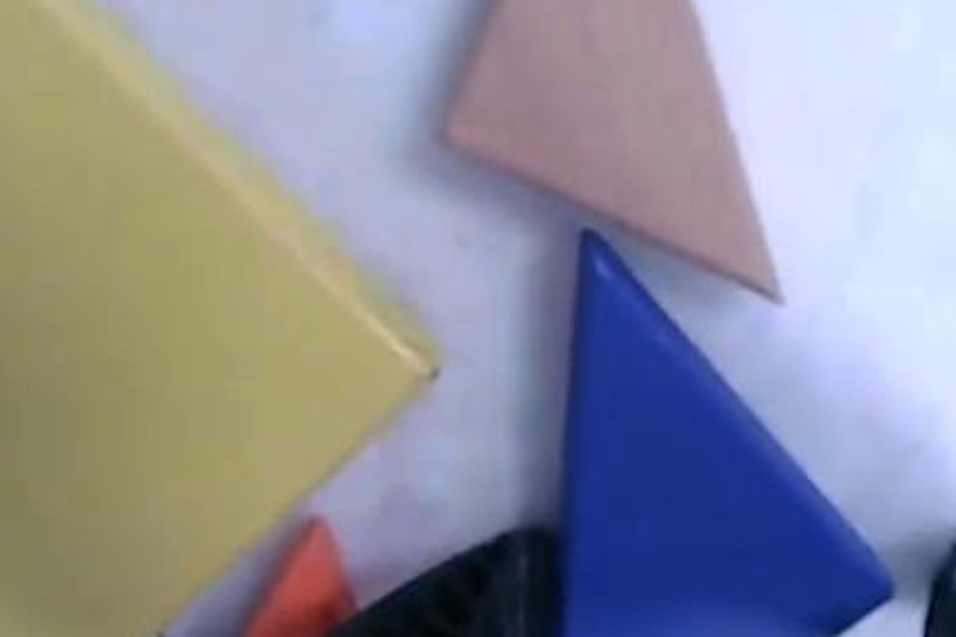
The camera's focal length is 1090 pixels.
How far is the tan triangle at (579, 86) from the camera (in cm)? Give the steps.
Real span ~ 2.3 cm
Edges: (446, 128), (706, 48)
Span in pixels = sqrt((706 - 446)**2 + (128 - 48)**2) = 272 px
Distance = focal length * real span / span in pixels = 1090 * 2.3 / 272 = 9.2 cm
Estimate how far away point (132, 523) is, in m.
0.10
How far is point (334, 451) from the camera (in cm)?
10.1
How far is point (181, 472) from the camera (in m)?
0.10
